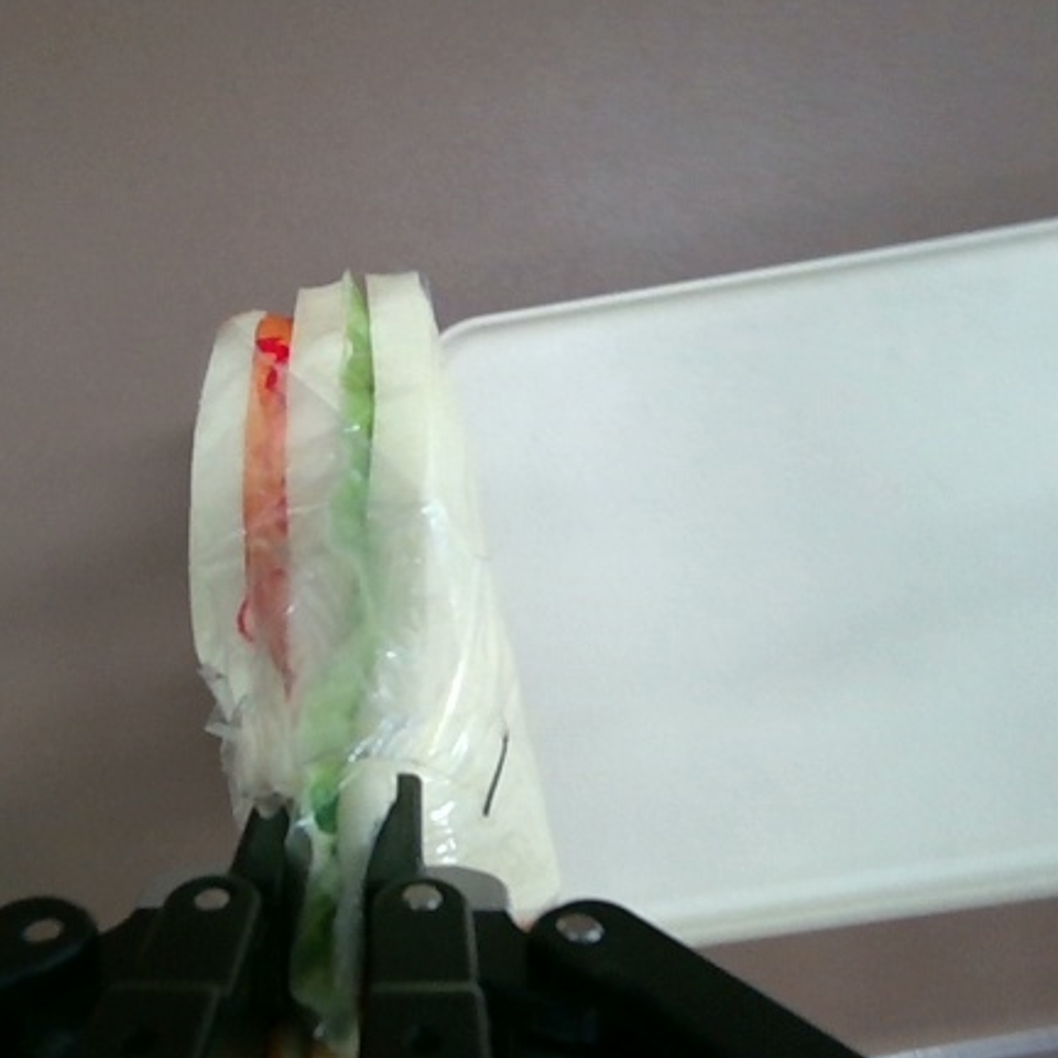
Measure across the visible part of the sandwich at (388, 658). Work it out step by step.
Real span ~ 5.0 cm
Opposite edges: (215, 697), (506, 632)
Span in pixels = sqrt((506 - 215)**2 + (697 - 632)**2) = 298 px
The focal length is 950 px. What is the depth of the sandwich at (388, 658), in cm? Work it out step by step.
Distance from the camera = focal length * real span / span in pixels = 950 * 5.0 / 298 = 15.9 cm
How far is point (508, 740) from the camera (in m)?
0.157
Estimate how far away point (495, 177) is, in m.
0.352
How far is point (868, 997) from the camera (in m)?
0.405
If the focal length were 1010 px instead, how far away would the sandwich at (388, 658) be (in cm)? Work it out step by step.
Distance from the camera = focal length * real span / span in pixels = 1010 * 5.0 / 298 = 16.9 cm
